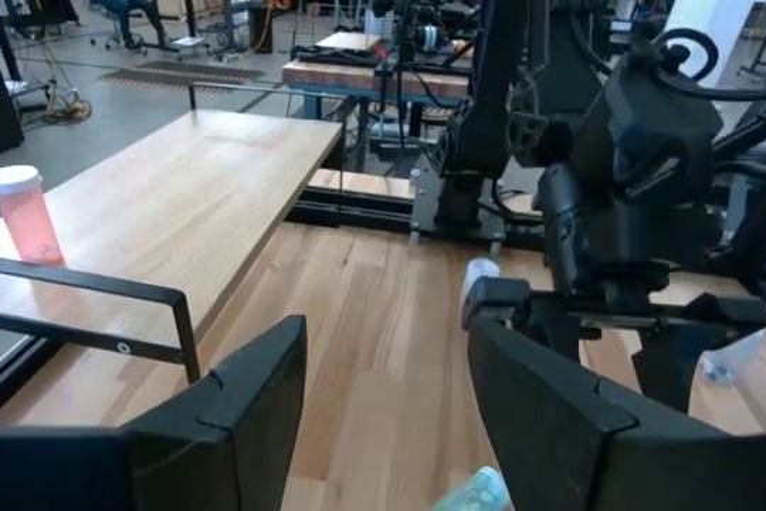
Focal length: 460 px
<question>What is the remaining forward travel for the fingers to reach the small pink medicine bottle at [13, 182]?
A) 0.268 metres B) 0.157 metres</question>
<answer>B</answer>
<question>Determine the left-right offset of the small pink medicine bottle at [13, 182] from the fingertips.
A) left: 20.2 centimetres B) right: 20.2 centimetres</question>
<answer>A</answer>
